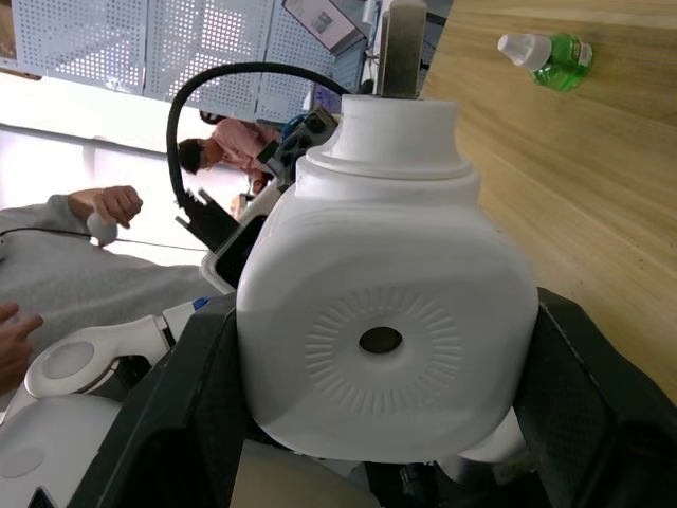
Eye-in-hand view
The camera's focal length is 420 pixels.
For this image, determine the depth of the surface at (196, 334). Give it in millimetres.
It's about 74mm away.

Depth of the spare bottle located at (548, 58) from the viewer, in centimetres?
Around 33.8cm.

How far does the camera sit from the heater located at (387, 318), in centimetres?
It's about 7.6cm away.

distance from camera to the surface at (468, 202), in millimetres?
Close to 76mm.

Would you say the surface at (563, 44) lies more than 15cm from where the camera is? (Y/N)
Y

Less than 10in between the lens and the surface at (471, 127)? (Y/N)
N

